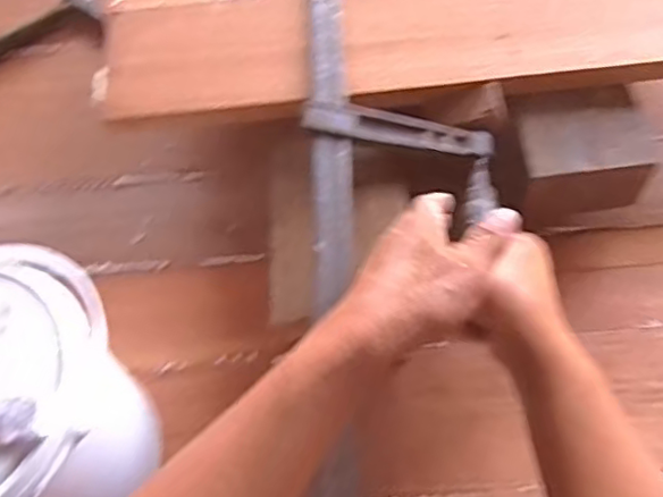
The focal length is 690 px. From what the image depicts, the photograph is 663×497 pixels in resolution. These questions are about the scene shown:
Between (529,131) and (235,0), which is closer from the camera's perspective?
(529,131)

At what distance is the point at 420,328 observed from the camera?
1.328ft

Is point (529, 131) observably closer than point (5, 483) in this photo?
No

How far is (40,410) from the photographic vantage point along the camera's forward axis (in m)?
0.415

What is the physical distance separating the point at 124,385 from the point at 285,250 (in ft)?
0.517

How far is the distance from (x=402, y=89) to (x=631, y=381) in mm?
324

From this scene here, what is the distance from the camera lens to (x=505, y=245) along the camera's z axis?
45.6 cm

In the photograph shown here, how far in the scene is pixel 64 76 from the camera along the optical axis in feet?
2.767

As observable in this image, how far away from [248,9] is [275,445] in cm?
45.5

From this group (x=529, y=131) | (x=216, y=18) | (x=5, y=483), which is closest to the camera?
(x=5, y=483)

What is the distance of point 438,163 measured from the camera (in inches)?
23.19

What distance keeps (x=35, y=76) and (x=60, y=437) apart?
560 millimetres

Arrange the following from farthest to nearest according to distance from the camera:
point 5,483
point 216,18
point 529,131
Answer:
1. point 216,18
2. point 529,131
3. point 5,483

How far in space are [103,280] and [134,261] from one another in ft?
0.126

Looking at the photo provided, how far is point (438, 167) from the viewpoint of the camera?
0.588m

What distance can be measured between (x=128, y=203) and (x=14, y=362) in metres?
0.314

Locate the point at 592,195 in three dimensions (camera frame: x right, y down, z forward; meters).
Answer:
(0.233, -0.048, 0.606)

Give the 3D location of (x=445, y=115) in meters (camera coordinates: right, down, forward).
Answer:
(0.102, -0.120, 0.603)

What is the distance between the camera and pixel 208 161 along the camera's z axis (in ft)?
2.380

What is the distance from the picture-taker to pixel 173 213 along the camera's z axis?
0.709 m

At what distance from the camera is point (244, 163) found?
708mm

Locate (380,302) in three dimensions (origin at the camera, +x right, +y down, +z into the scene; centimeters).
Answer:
(2.9, 3.0, 40.3)

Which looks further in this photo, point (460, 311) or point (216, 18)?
point (216, 18)
